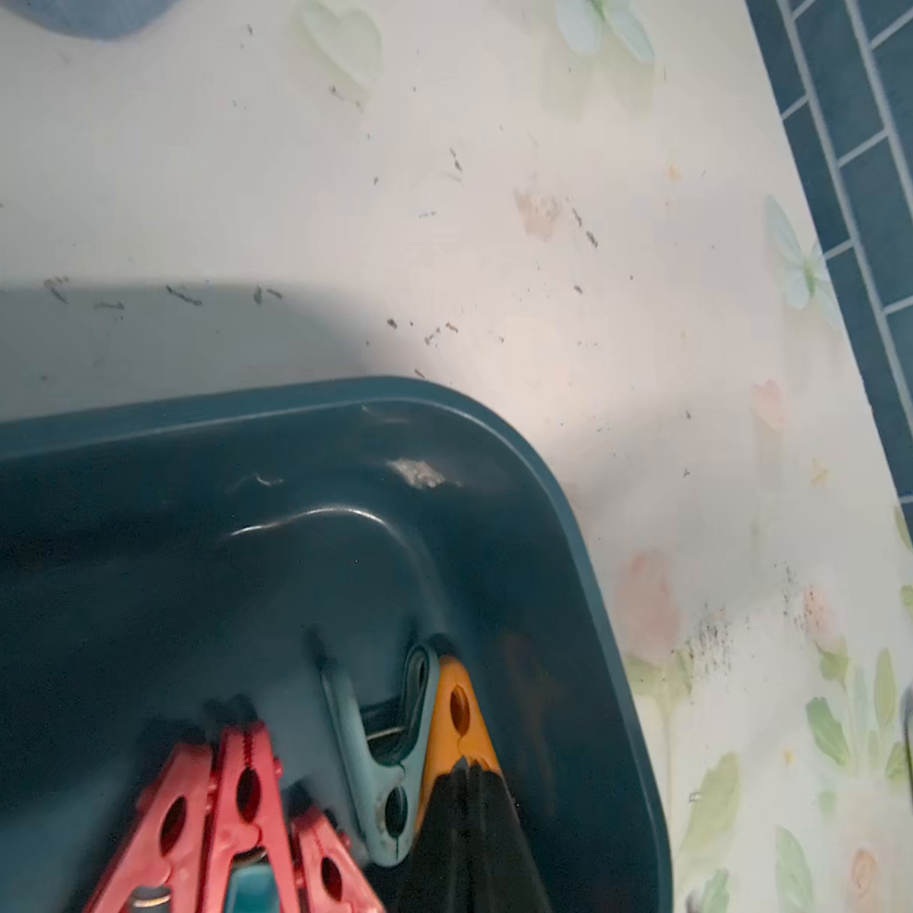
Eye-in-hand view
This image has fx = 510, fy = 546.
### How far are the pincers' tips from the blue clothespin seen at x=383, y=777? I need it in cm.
6.3

